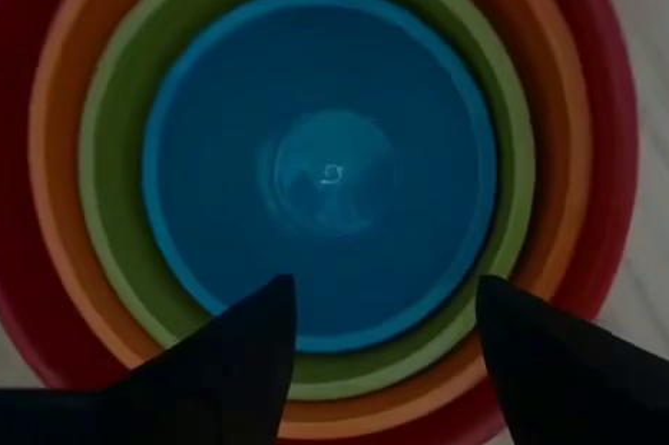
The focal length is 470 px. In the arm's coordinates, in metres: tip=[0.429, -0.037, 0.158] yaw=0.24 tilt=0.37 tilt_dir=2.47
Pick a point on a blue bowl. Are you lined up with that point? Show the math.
Blue bowl: at (323, 168)
Where the gripper would land: (415, 238)
Error right in the picture ≈ -0.048 m
Error up in the picture ≈ 0.031 m
Picture right, in the arm's axes = (cos(yaw), sin(yaw)) = (cos(0.24), sin(0.24)) = (0.971, 0.238)
Picture up, in the arm's axes = (-sin(yaw), cos(yaw)) = (-0.238, 0.971)
Move = error right × picture right + error up × picture up = -0.048 × (0.971, 0.238) + 0.031 × (-0.238, 0.971) = (-0.054, 0.019) m
Goal = tip + move = (0.429, -0.037) + (-0.054, 0.019) = (0.375, -0.018) m
Length of the move = √((-0.054)² + 0.019²) = 0.057 m
Lined up (within 0.02 m)? 0.057 ≥ 0.02, so no
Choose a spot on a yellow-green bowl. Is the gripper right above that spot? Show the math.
Yellow-green bowl: at (111, 125)
Where the gripper would land: (415, 238)
Error right in the picture ≈ -0.134 m
Error up in the picture ≈ 0.050 m
Picture right, in the arm's axes = (cos(yaw), sin(yaw)) = (cos(0.24), sin(0.24)) = (0.971, 0.238)
Picture up, in the arm's axes = (-sin(yaw), cos(yaw)) = (-0.238, 0.971)
Move = error right × picture right + error up × picture up = -0.134 × (0.971, 0.238) + 0.050 × (-0.238, 0.971) = (-0.142, 0.017) m
Goal = tip + move = (0.429, -0.037) + (-0.142, 0.017) = (0.287, -0.020) m
Length of the move = √((-0.142)² + 0.017²) = 0.143 m
Lined up (within 0.02 m)? 0.143 ≥ 0.02, so no
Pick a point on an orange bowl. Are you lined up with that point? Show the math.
Orange bowl: at (59, 139)
Where the gripper would land: (415, 238)
Error right in the picture ≈ -0.151 m
Error up in the picture ≈ 0.043 m
Picture right, in the arm's axes = (cos(yaw), sin(yaw)) = (cos(0.24), sin(0.24)) = (0.971, 0.238)
Picture up, in the arm's axes = (-sin(yaw), cos(yaw)) = (-0.238, 0.971)
Move = error right × picture right + error up × picture up = -0.151 × (0.971, 0.238) + 0.043 × (-0.238, 0.971) = (-0.157, 0.006) m
Goal = tip + move = (0.429, -0.037) + (-0.157, 0.006) = (0.272, -0.031) m
Length of the move = √((-0.157)² + 0.006²) = 0.157 m
Lined up (within 0.02 m)? 0.157 ≥ 0.02, so no
